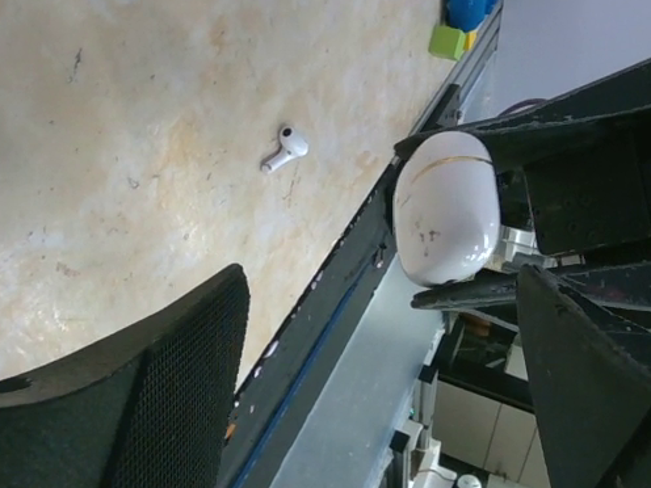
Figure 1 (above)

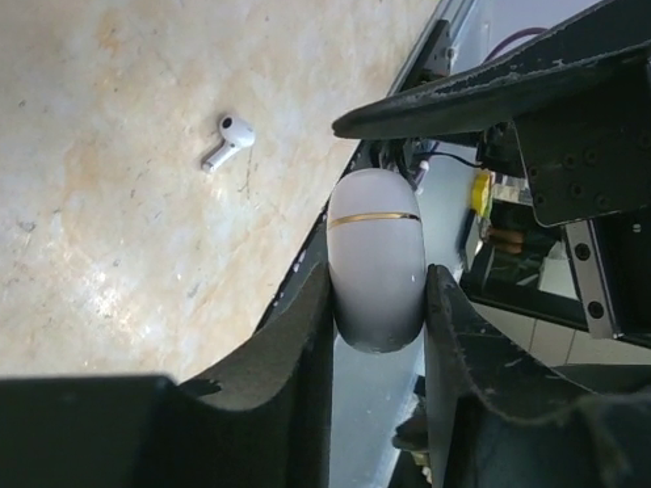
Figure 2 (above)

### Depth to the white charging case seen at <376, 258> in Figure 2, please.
Approximately 12.3 centimetres

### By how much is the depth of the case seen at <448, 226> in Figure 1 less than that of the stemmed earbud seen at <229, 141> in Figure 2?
11.2 centimetres

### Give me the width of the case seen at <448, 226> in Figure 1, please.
Approximately 3.2 centimetres

